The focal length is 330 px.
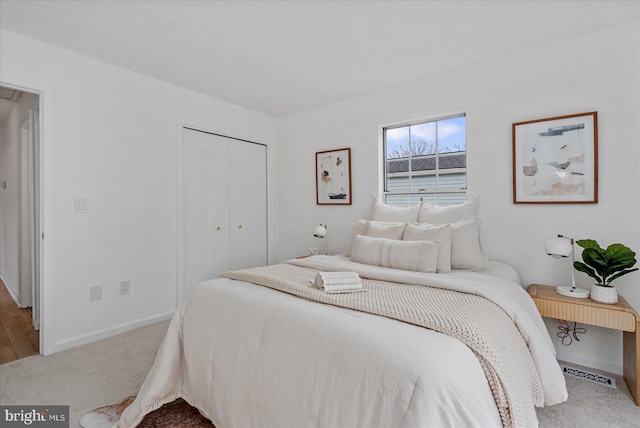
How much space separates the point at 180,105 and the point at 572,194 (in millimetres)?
3685

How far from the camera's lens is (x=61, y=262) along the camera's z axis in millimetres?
2668

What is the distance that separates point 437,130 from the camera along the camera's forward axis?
3.29 meters

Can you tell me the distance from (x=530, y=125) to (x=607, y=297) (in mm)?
1374

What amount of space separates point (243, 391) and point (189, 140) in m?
2.87

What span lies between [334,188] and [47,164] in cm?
271

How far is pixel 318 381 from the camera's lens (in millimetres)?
1265

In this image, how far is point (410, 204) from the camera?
3.47m

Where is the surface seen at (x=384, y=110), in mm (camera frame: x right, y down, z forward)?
(697, -1118, 3529)

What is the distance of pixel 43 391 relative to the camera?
6.70 feet

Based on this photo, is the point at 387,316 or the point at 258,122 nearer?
the point at 387,316

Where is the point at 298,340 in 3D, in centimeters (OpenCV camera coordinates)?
(-9, 54, 140)

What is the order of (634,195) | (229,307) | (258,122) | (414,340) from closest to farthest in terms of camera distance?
(414,340)
(229,307)
(634,195)
(258,122)

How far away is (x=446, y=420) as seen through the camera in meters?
1.01

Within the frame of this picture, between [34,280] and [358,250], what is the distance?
3.05 metres

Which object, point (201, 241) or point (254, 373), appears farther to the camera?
point (201, 241)

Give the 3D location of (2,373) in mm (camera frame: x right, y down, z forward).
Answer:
(-2196, 1103, 2260)

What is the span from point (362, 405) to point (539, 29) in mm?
2729

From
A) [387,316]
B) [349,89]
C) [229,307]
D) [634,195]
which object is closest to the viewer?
[387,316]

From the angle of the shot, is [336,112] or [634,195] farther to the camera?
[336,112]

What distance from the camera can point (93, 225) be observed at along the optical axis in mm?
2850

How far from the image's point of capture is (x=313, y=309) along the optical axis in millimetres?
1542

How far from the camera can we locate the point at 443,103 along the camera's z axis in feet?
10.2
